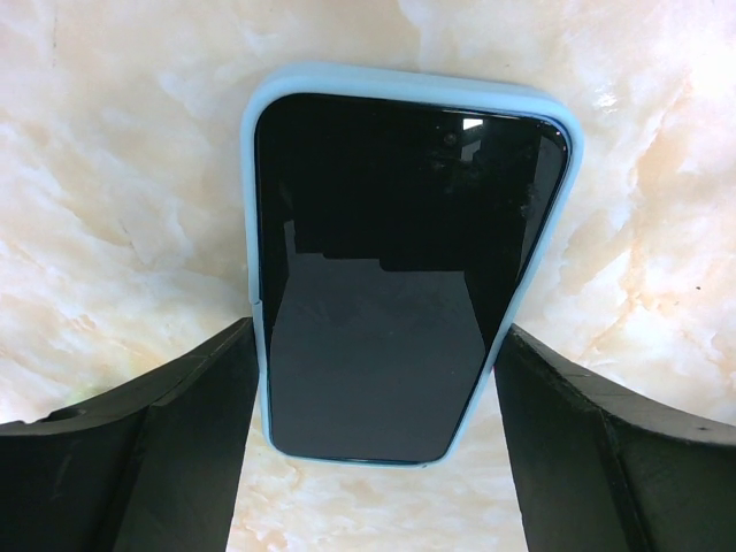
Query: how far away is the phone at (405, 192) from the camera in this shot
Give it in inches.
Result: 4.1in.
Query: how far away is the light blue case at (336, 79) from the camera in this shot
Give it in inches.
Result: 3.5in.
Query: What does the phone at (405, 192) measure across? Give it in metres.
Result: My estimate is 0.074m.
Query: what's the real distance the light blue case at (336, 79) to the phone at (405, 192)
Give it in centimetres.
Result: My estimate is 2.9cm.
